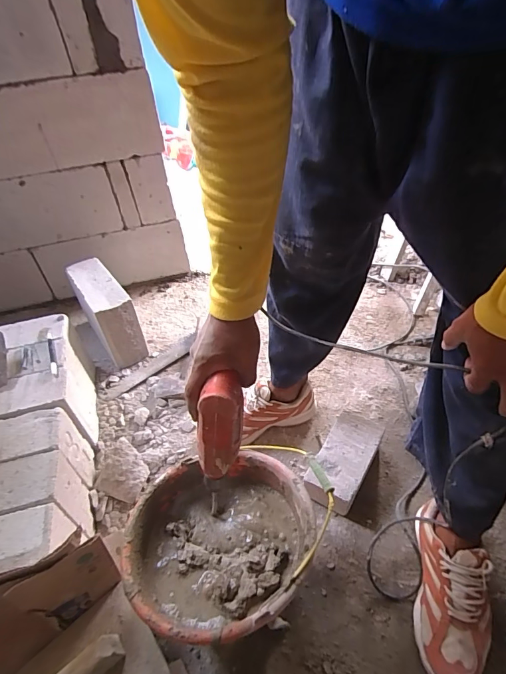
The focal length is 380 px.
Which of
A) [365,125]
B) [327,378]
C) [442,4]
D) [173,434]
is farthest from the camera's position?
[327,378]

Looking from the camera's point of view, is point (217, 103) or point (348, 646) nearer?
point (217, 103)

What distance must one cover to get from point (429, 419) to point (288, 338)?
278mm

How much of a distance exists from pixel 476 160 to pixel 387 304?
889 millimetres

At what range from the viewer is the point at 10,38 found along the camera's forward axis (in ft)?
3.181

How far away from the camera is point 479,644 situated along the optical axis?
0.521m

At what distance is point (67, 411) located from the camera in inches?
30.13

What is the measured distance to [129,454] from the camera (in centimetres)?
83.1

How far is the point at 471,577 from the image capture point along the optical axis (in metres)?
0.539

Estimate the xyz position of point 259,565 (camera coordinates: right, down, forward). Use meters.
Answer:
(0.011, 0.349, 0.546)

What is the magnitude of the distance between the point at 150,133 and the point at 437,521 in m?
1.175

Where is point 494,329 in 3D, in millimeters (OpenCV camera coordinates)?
(262, -5, 411)

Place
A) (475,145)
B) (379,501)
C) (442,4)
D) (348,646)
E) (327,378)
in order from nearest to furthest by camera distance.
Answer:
(442,4) < (475,145) < (348,646) < (379,501) < (327,378)

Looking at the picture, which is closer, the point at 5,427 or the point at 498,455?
the point at 498,455

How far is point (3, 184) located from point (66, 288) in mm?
340

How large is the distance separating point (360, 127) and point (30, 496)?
27.70 inches

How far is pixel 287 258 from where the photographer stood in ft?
1.968

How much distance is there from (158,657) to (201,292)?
103.2 centimetres

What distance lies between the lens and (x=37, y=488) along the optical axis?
618mm

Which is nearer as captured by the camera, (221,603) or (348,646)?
(221,603)

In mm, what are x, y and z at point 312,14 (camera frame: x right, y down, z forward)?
(61, -322, 417)

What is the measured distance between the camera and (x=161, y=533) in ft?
1.994

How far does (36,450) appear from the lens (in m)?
0.672
